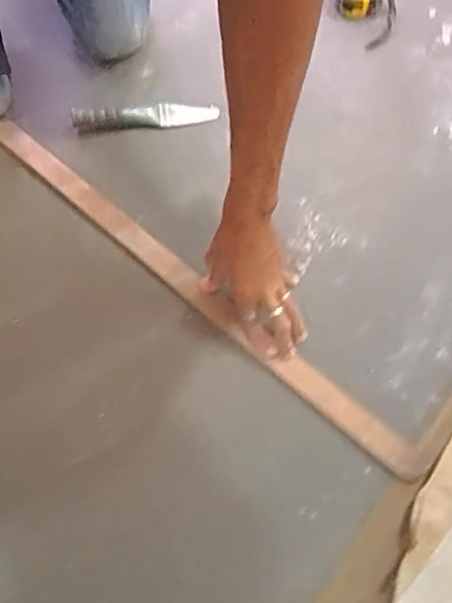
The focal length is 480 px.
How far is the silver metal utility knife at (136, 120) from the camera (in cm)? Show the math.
Edge pixels: (71, 121), (220, 112)
Actual size parallel to the image plane ≈ 20.6 cm
Size in pixels = sqrt((220 - 71)^2 + (121 - 112)^2) = 149 px
Depth = focal length * actual size / size in pixels = 480 * 20.6 / 149 = 66.4 cm
